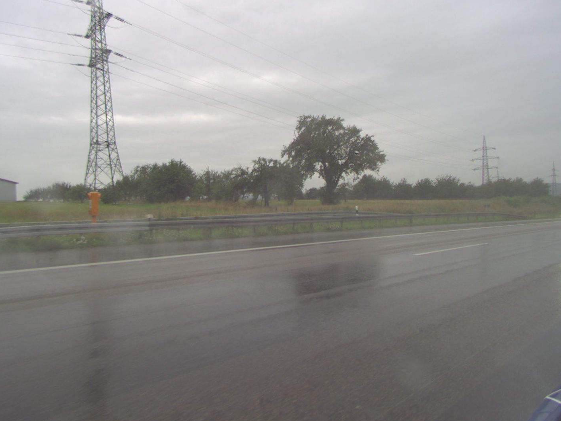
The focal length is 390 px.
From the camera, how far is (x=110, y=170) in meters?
63.3

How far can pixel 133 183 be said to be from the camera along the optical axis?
73773mm

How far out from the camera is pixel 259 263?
31.2ft

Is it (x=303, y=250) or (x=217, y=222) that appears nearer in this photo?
(x=303, y=250)

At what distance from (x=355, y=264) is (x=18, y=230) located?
9.90 metres

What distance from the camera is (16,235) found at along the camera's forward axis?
441 inches

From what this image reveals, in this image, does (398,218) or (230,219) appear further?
(398,218)

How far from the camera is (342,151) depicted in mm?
58840

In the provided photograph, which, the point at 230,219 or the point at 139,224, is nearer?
the point at 139,224

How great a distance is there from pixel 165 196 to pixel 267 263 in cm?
5377

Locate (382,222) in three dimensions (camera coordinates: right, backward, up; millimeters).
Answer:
(6402, -25769, -705)

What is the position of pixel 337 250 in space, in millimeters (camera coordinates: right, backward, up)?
(1648, -11821, -1134)

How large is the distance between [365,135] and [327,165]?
743 centimetres

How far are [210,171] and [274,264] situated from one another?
65.3 meters

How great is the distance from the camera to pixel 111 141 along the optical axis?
60.0m

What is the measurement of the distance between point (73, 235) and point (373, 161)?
49.0m

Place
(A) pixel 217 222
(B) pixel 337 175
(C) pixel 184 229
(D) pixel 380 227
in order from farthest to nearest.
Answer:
1. (B) pixel 337 175
2. (D) pixel 380 227
3. (C) pixel 184 229
4. (A) pixel 217 222

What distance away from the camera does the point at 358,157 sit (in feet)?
188

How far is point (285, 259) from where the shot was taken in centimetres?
1005

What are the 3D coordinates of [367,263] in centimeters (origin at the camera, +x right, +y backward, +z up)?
(202, -948, -118)

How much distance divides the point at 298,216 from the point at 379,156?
39.9m

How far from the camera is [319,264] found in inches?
365

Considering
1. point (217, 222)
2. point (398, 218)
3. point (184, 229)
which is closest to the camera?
point (217, 222)
